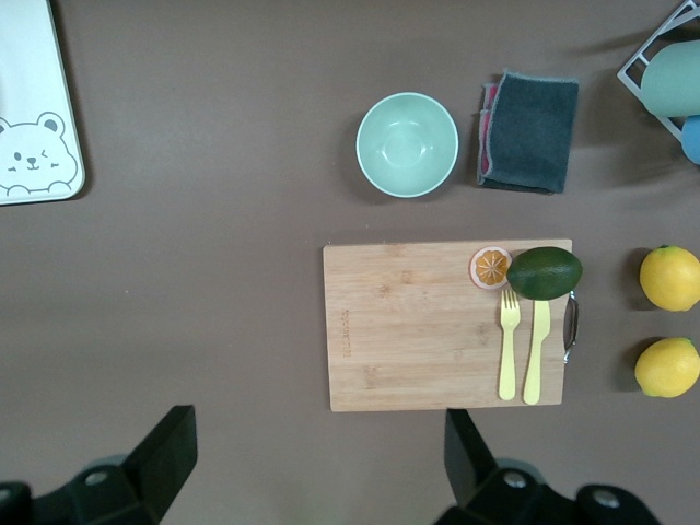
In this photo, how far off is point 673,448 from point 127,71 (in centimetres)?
92.9

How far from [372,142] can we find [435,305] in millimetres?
230

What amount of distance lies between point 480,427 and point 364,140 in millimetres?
439

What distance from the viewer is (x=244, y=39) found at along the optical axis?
1.744 ft

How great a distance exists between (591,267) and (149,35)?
65.6 centimetres

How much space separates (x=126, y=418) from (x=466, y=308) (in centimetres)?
52.1

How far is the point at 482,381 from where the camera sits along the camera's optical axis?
1.948 feet

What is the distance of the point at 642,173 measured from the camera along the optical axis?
55.2 centimetres

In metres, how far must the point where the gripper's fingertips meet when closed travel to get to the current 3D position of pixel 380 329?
0.421

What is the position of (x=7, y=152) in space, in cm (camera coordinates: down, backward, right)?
(-14.8, -55.4, -45.7)

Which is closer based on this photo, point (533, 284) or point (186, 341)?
point (533, 284)

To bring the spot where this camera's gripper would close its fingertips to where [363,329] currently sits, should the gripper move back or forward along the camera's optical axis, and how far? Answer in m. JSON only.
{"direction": "forward", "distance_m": 0.418}

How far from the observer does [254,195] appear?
565 millimetres

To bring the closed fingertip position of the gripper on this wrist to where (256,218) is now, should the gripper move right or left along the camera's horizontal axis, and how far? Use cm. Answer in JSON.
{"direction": "left", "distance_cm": 11.9}

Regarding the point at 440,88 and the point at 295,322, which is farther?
the point at 295,322

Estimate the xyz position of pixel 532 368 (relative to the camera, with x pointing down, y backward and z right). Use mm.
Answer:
(144, -585, 249)

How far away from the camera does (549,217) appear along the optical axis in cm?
56.4

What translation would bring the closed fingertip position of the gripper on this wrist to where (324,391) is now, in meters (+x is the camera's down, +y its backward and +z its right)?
(0.124, -0.448, -0.030)

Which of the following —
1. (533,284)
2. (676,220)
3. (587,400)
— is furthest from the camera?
(587,400)

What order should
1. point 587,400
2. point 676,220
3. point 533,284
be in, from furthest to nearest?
point 587,400 → point 676,220 → point 533,284

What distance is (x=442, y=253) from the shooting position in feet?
1.841

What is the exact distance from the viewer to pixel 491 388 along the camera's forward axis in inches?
23.45

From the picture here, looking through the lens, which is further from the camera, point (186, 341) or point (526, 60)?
point (186, 341)

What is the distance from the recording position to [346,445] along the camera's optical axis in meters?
0.627

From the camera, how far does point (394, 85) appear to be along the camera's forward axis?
539 mm

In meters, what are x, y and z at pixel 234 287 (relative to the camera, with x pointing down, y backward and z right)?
(0.032, -0.587, -0.164)

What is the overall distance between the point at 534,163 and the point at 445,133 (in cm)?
12.2
